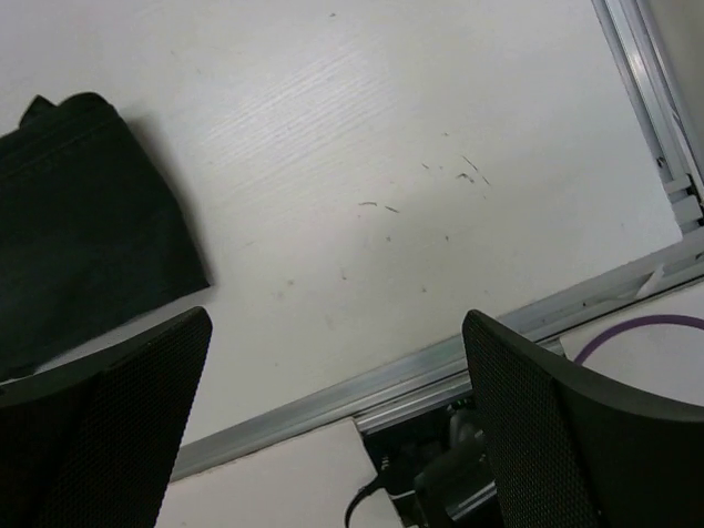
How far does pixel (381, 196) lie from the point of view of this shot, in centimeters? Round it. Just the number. 38
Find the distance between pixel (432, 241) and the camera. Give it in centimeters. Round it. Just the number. 38
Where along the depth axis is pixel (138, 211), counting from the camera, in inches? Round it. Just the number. 15
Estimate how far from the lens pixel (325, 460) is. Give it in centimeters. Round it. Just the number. 42
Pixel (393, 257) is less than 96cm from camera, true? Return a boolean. true
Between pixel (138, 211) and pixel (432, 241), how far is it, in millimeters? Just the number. 261
